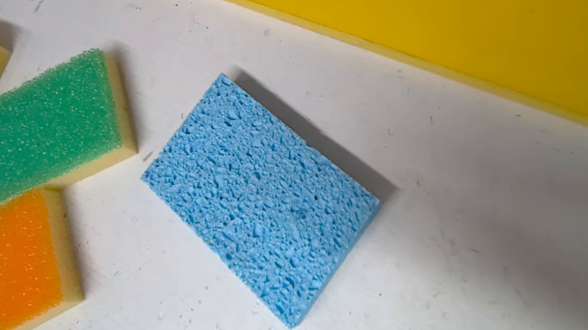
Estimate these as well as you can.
Treated as a south-up map, would the green-topped sponge at 49,132 lie to the south of the blue sponge at 263,197?
(a) yes (b) no
a
Scanning the image like a line of English text, which would you come to first, the green-topped sponge at 49,132 or the blue sponge at 263,197?
(a) the blue sponge (b) the green-topped sponge
b
After mirroring the image left-to-right, would the blue sponge at 263,197 sit to the right or left of the green-topped sponge at 49,132?
(a) right (b) left
b
Taking the top-left corner as the origin, which would have the minimum y pixel coordinate, the blue sponge at 263,197 or the green-topped sponge at 49,132?
(a) the green-topped sponge (b) the blue sponge
a
